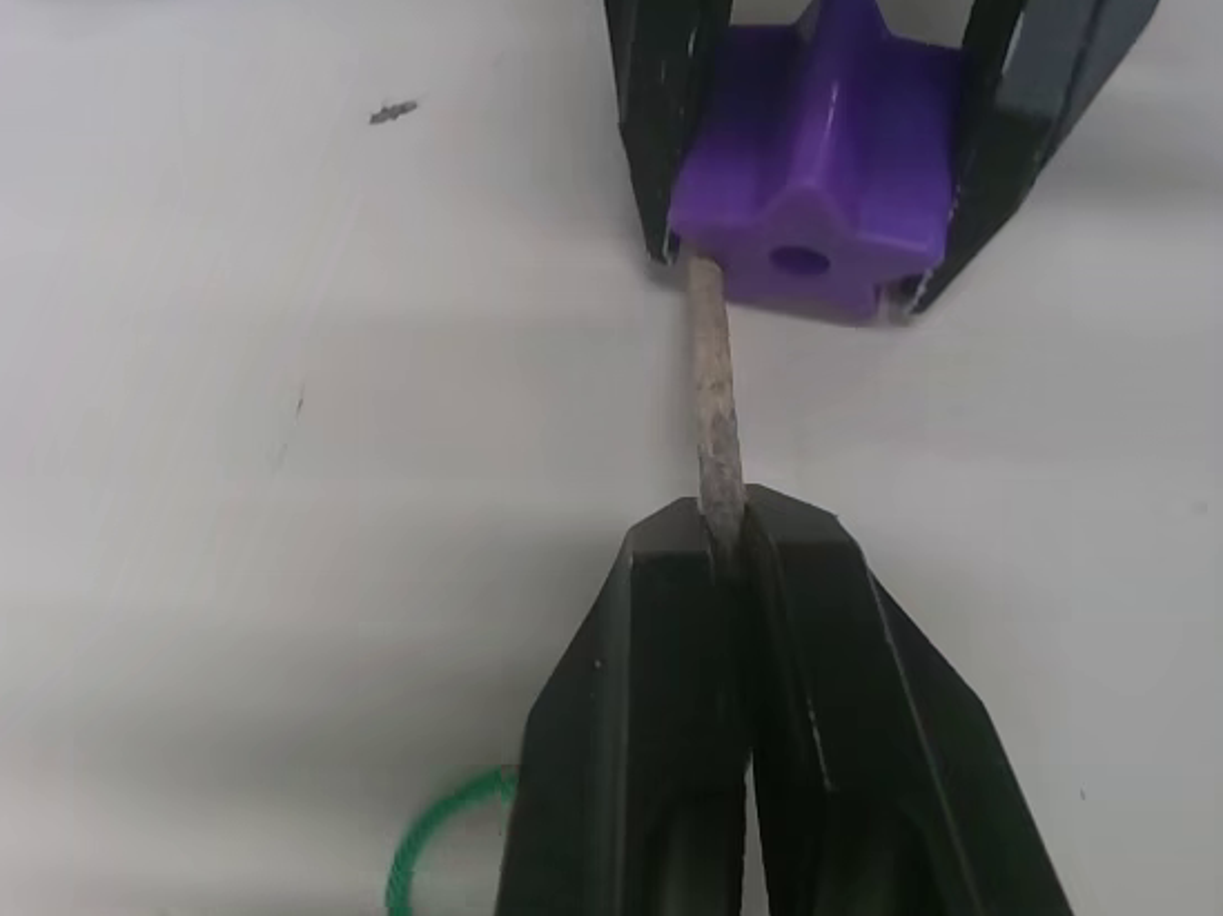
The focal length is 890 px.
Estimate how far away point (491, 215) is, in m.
0.126
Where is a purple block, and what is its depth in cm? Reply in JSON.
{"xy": [814, 177], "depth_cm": 9.3}
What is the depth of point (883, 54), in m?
0.101
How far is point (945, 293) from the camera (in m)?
0.117
